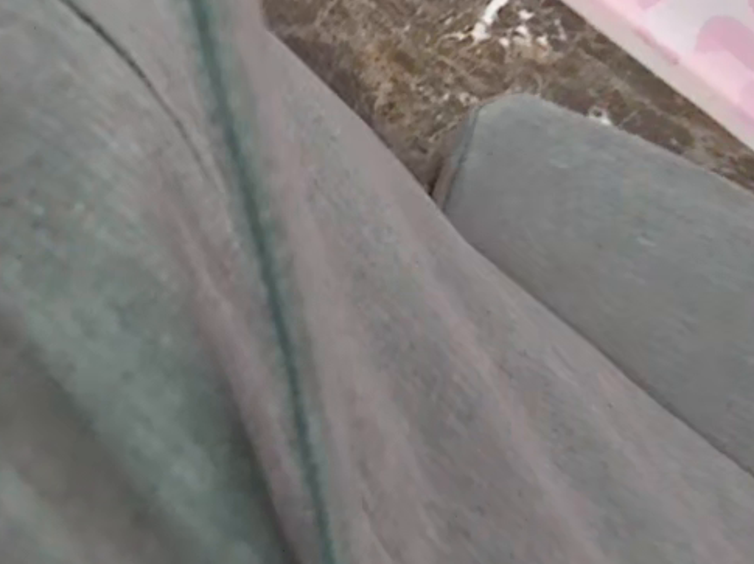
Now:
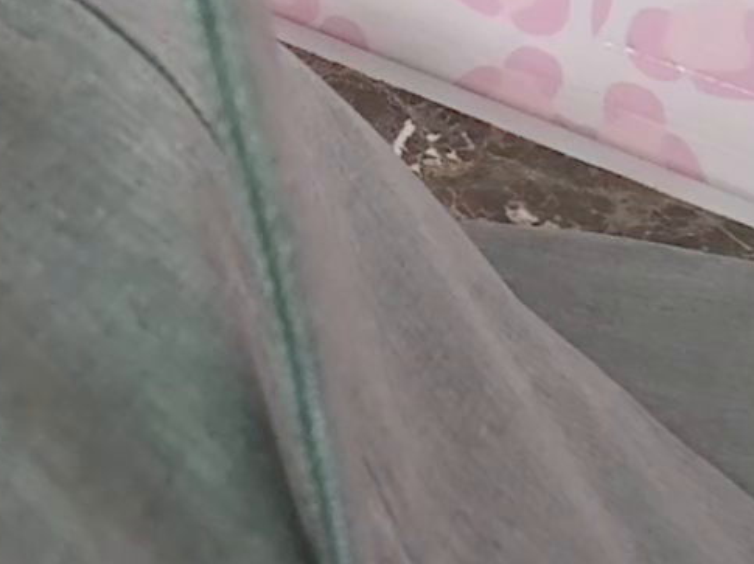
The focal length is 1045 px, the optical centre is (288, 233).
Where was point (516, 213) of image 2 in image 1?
[598, 119]
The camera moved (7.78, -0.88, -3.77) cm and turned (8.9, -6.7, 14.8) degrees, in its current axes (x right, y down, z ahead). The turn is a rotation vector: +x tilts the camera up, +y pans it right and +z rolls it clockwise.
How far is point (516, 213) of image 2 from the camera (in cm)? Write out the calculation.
In image 1: (598, 119)
Lens distortion: small
Corrected for the turn = (598, 119) rotated by (-8.9, 6.7, -14.8) degrees = (711, 185)
Shift in x = 711 - 516 = 195 px
Pixels from centre = 711 - 288 = 423 px
Depth = (focal length * move right - pixels from centre * move ahead) / shift = (1045 * 7.78 - 423 * (-3.77)) / 195 = (8130.1 - (-1594.71)) / 195 = 9724.81 / 195 = 49.9 cm
